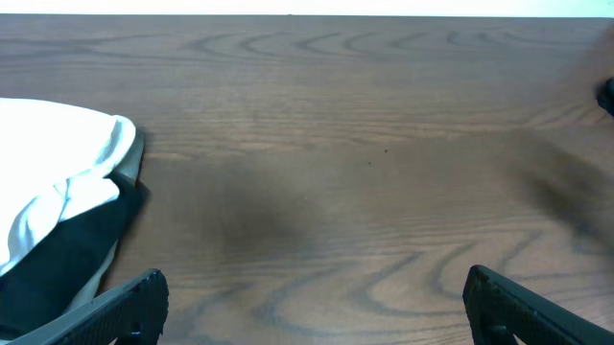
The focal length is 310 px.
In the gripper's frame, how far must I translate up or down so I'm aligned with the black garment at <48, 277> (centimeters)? down by 12.2 centimeters
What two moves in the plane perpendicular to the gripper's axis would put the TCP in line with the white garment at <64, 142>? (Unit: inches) left by 9.7 inches, down by 1.4 inches
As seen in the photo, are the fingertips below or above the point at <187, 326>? above
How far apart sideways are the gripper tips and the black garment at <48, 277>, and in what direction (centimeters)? left by 22.1 centimeters
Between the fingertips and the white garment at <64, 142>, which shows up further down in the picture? the fingertips
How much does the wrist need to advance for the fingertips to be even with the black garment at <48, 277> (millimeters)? roughly 124 millimeters
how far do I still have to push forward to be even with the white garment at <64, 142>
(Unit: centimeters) roughly 22.0 centimeters
